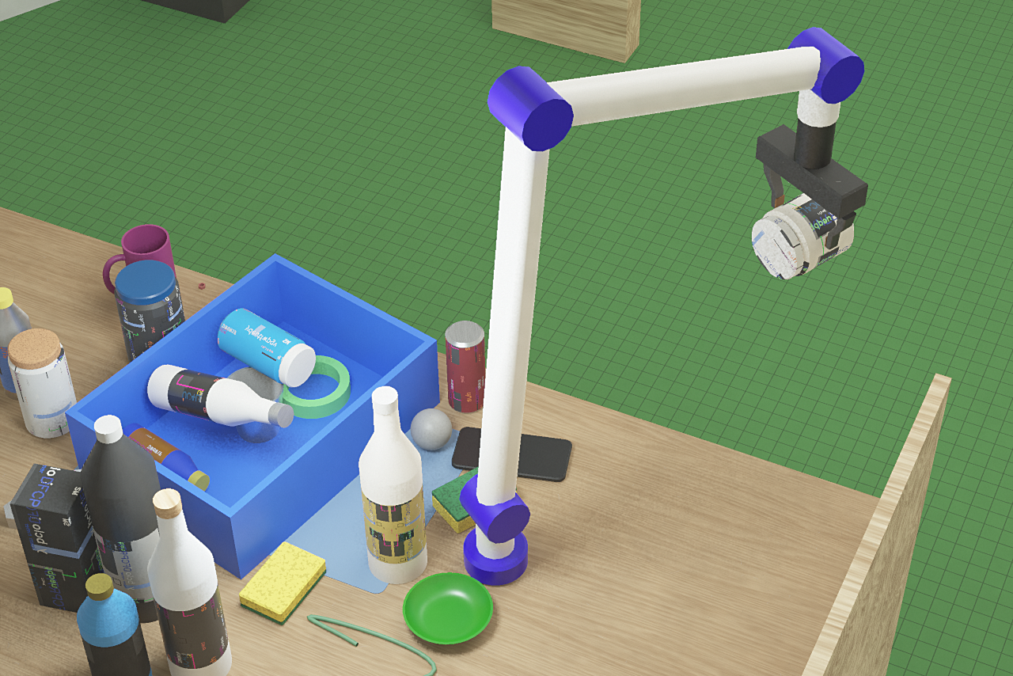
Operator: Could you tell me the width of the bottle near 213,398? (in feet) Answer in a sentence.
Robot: I'd say 0.2 feet.
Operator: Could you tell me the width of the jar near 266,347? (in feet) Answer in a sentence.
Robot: I'd say 0.2 feet.
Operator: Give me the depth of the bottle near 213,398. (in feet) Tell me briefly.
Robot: 7.7 feet from the camera.
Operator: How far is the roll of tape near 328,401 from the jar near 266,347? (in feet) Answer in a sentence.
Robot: I'd say 0.4 feet.
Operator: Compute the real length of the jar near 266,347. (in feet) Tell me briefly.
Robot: Around 0.5 feet, longest side.
